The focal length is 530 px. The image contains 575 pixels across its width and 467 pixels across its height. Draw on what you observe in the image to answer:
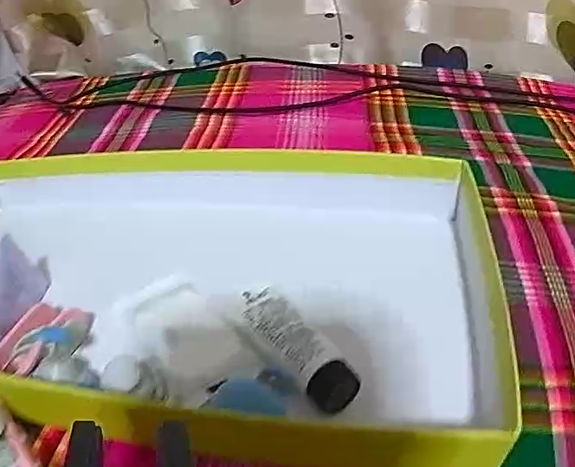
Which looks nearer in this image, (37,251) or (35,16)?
(37,251)

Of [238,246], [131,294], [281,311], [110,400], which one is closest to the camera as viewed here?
[110,400]

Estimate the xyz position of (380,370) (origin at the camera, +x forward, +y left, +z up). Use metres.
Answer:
(0.202, -0.038, -0.052)

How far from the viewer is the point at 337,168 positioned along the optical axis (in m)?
0.269

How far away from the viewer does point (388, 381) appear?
197 millimetres

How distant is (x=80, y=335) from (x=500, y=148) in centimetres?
29.3

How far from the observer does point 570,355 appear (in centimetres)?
20.3

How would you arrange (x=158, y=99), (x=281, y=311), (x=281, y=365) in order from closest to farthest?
(x=281, y=365)
(x=281, y=311)
(x=158, y=99)

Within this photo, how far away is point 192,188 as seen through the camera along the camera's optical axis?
28.6cm

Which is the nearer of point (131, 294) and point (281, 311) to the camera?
point (281, 311)

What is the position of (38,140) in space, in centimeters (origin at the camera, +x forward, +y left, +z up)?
(39.8, 19.9, 8.1)

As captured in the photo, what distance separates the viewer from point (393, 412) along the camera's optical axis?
0.186m

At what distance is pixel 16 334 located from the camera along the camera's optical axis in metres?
0.197

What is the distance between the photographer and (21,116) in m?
0.453

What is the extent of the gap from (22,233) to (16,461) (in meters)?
0.169

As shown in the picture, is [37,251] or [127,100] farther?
[127,100]

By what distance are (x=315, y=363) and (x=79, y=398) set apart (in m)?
0.081

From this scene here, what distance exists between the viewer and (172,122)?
1.292 ft

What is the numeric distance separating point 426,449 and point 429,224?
0.144m

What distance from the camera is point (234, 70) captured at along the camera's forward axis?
47.7 cm

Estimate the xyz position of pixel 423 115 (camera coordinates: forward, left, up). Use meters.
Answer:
(0.387, -0.106, 0.088)

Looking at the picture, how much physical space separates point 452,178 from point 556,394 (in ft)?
0.382

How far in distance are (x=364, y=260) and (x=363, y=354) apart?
56 millimetres
